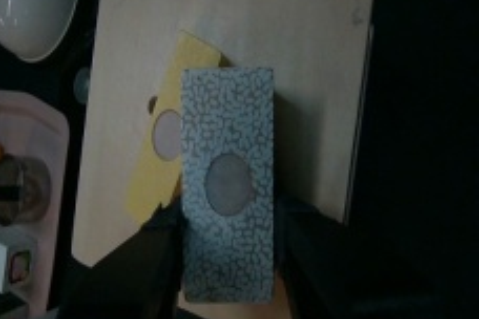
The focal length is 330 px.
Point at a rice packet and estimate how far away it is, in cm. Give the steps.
Location: (227, 175)
Opposite edges: (184, 185), (272, 184)
Size in pixels = sqrt((272 - 184)^2 + (185 - 184)^2) = 88 px
Physical size ≈ 3.3 cm
Distance = focal length * physical size / size in pixels = 330 * 3.3 / 88 = 12.4 cm
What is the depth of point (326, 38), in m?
0.144
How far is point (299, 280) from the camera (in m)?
0.118
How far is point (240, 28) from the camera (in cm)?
16.0
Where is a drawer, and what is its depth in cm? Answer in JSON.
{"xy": [328, 28], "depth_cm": 14.4}
